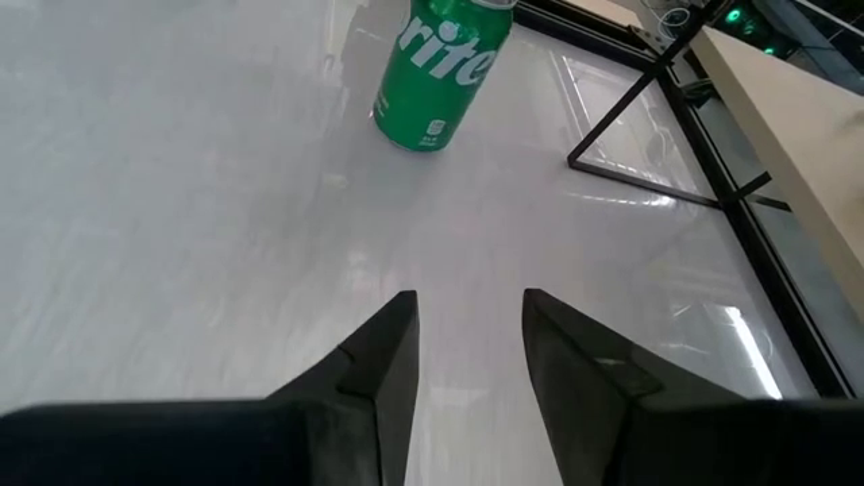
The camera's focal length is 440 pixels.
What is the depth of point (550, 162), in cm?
40.0
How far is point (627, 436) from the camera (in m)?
0.060
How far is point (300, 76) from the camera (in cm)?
34.2
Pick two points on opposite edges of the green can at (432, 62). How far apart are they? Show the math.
Real size ≈ 6.2 cm
Opposite edges: (394, 47), (481, 82)
Apparent size = √((481 - 394)² + (82 - 47)²) = 94 px
